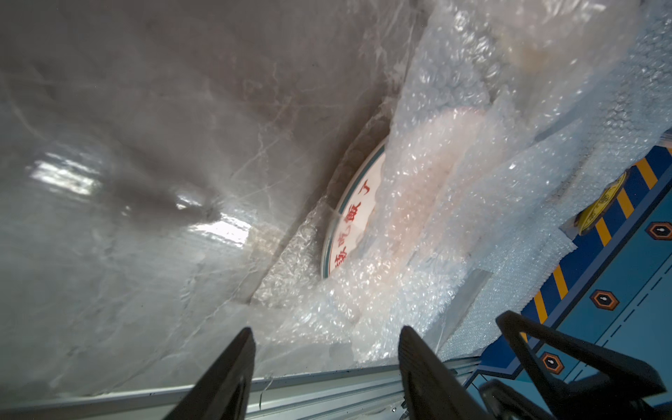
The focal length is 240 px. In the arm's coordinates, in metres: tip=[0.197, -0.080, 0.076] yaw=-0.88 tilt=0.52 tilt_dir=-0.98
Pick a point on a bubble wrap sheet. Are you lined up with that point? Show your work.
Bubble wrap sheet: pixel (502, 123)
Going straight down, the gripper lands at: (276, 246)
Offset right in the picture ≈ 0.186 m
Offset up in the picture ≈ 0.052 m
Picture right, in the arm's axes = (cos(yaw), sin(yaw)) = (cos(-0.88), sin(-0.88)) = (0.637, -0.771)
Picture up, in the arm's axes = (-sin(yaw), cos(yaw)) = (0.771, 0.637)
Move = offset right × picture right + offset up × picture up = 0.186 × (0.637, -0.771) + 0.052 × (0.771, 0.637) = (0.159, -0.110) m
Goal = tip + move = (0.197, -0.080) + (0.159, -0.110) = (0.356, -0.190) m
Length of the move = √(0.159² + (-0.110)²) = 0.193 m
Lined up (within 0.02 m)? 0.193 ≥ 0.02, so no
